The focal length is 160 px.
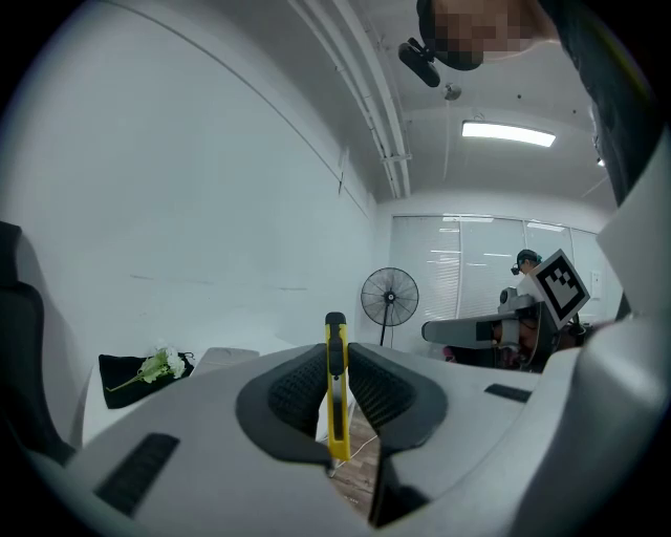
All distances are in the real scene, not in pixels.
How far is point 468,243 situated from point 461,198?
694 mm

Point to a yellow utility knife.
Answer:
(336,391)

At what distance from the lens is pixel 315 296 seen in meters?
1.22

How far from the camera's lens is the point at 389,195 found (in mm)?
2422

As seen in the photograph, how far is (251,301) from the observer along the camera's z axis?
0.75m

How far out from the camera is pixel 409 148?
2.09 m

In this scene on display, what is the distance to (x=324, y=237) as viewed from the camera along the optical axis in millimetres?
1285

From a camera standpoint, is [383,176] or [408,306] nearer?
[408,306]

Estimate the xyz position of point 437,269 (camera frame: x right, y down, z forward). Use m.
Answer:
(1.449, 0.008, 1.979)

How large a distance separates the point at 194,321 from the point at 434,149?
133.74 inches

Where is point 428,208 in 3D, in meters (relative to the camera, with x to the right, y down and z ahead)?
(1.427, -0.912, 2.103)

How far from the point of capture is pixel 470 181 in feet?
5.87

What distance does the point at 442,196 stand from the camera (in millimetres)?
2004

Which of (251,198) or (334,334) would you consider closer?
(334,334)

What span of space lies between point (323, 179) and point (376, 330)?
206.1cm

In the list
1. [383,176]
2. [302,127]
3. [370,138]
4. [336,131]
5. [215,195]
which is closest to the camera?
[215,195]

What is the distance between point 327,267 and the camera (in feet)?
4.43

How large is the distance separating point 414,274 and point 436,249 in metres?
0.48
